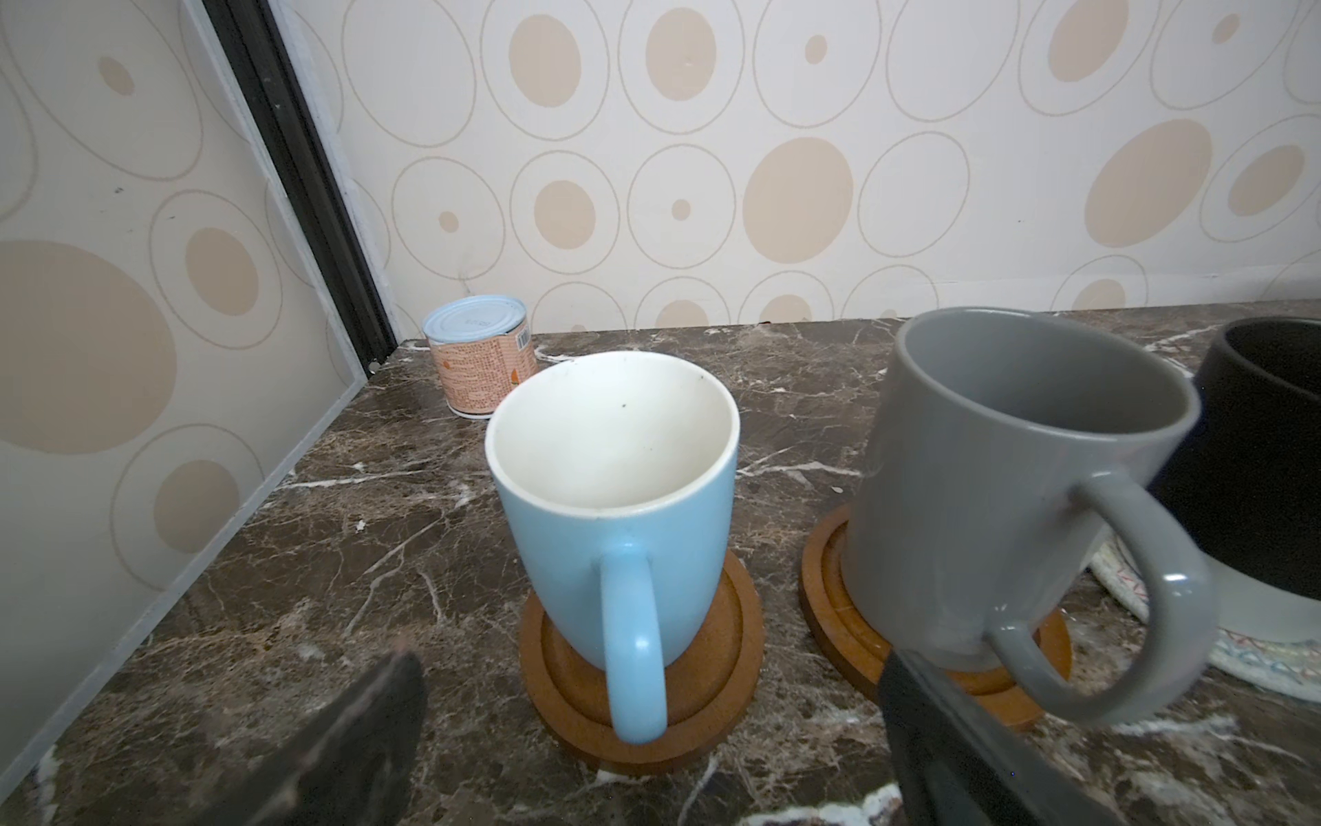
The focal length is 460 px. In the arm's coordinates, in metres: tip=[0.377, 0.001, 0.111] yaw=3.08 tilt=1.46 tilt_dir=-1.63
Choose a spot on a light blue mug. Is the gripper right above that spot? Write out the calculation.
Light blue mug: at (614, 528)
Spot straight below the gripper: (658, 725)
Offset right in the image ≈ -0.010 m
Offset up in the image ≈ 0.035 m
Image right, in the arm's axes = (cos(yaw), sin(yaw)) = (cos(3.08), sin(3.08)) = (-0.998, 0.062)
Image up, in the arm's axes = (-sin(yaw), cos(yaw)) = (-0.062, -0.998)
Move = offset right × image right + offset up × image up = -0.010 × (-0.998, 0.062) + 0.035 × (-0.062, -0.998) = (0.008, -0.036) m
Goal = tip + move = (0.377, 0.001) + (0.008, -0.036) = (0.385, -0.035) m
Distance to move = √(0.008² + (-0.036)²) = 0.037 m
Lined up (within 0.02 m)? 0.037 ≥ 0.02, so no
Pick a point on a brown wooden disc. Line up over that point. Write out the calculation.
Brown wooden disc: at (726, 644)
Spot straight below the gripper: (658, 725)
Offset right in the image ≈ 0.027 m
Offset up in the image ≈ 0.064 m
Image right, in the arm's axes = (cos(yaw), sin(yaw)) = (cos(3.08), sin(3.08)) = (-0.998, 0.062)
Image up, in the arm's axes = (-sin(yaw), cos(yaw)) = (-0.062, -0.998)
Move = offset right × image right + offset up × image up = 0.027 × (-0.998, 0.062) + 0.064 × (-0.062, -0.998) = (-0.031, -0.062) m
Goal = tip + move = (0.377, 0.001) + (-0.031, -0.062) = (0.346, -0.061) m
Distance to move = √((-0.031)² + (-0.062)²) = 0.069 m
Lined up before the move (within 0.02 m)? 0.069 ≥ 0.02, so no
